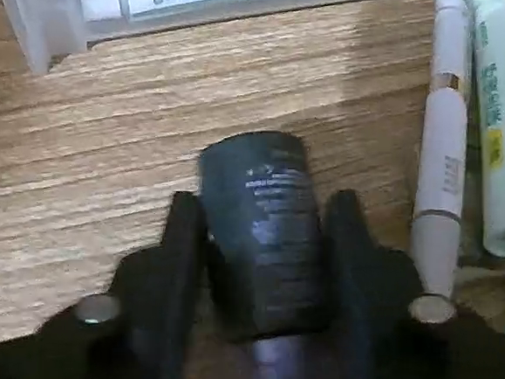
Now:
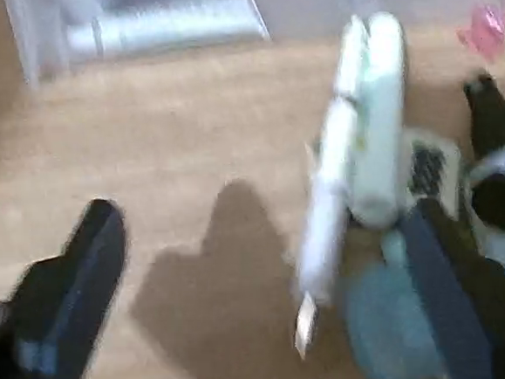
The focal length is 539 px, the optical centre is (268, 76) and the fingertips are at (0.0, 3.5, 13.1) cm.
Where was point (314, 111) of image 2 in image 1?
[411, 96]
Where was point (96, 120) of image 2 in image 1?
[122, 113]
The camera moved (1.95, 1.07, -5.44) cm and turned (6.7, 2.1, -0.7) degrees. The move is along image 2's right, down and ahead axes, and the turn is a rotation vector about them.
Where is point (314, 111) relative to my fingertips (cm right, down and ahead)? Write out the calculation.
In image 1: (411, 96)
Lens distortion: small
With the camera's turn undone = (411, 96) rotated by (-6.7, -2.1, 0.7) degrees = (391, 161)
Parallax in x = 391 - 314 = 77 px
Pixels from centre = 391 - 268 = 123 px
Depth = (focal length * move right - pixels from centre * move ahead) / parallax = (539 * 1.95 - 123 * (-5.44)) / 77 = (1051.05 - (-669.12)) / 77 = 1720.17 / 77 = 22.3 cm
Right of the camera = (x - centre x) * depth / focal length = (314 - 268) * 22.3 / 539 = 1.9 cm
Down from the camera = (y - centre y) * depth / focal length = (111 - 76) * 22.3 / 539 = 1.4 cm
From the fingertips = (right, down, depth) - fingertips = (1.9, 1.4, 22.3) - (0.0, 3.5, 13.1) = (1.9, -2.1, 9.2) cm
Between the fingers? no
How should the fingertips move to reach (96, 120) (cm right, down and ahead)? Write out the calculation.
In image 1: (122, 113)
Lens distortion: small
With the camera's turn undone = (122, 113) rotated by (-6.7, -2.1, 0.7) degrees = (97, 176)
Parallax in y = 176 - 120 = 56 px
Pixels from centre = 176 - 76 = 100 px
Depth = (focal length * move down - pixels from centre * move ahead) / parallax = (539 * 1.07 - 100 * (-5.44)) / 56 = (576.73 - (-544)) / 56 = 1120.73 / 56 = 20.0 cm
Right of the camera: about -6.6 cm
Down from the camera: about 1.7 cm
From the fingertips = (right, down, depth) - fingertips = (-6.6, 1.7, 20.0) - (0.0, 3.5, 13.1) = (-6.6, -1.8, 6.9) cm
Between the fingers? no
